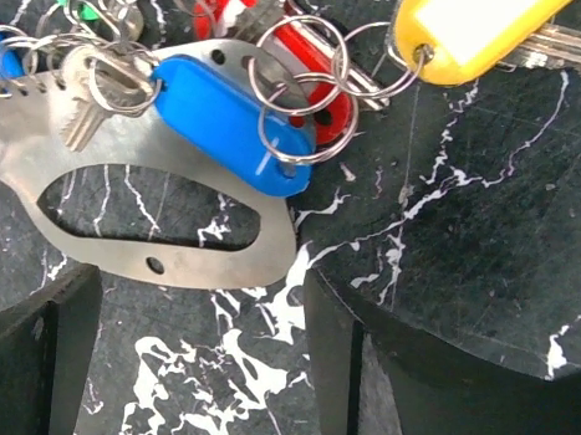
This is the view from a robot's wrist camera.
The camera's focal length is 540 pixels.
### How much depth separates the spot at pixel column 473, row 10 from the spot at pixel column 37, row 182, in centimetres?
That's about 9.1 cm.

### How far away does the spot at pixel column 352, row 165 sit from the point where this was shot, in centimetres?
About 13.8 cm from the camera.

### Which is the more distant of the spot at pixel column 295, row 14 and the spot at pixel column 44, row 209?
The spot at pixel column 44, row 209.

